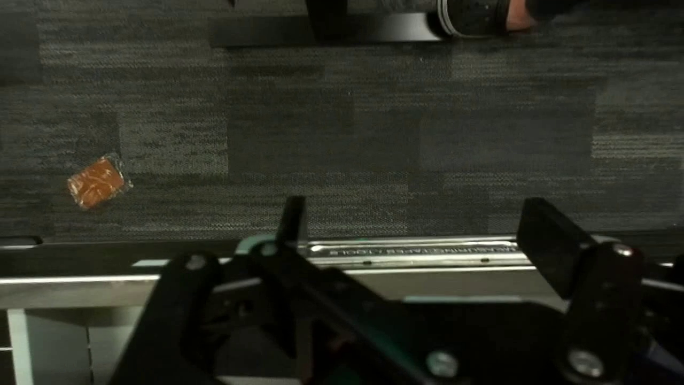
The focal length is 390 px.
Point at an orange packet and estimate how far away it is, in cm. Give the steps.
Position in the image: (98, 182)
Endpoints: (72, 197), (121, 169)
Size in pixels = √((121 - 72)² + (197 - 169)²) = 56 px
True size ≈ 17.6 cm
Depth = focal length · true size / size in pixels = 390 · 17.6 / 56 = 122.6 cm
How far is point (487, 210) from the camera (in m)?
1.19
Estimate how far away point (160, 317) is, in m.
0.09
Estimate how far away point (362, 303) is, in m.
0.09
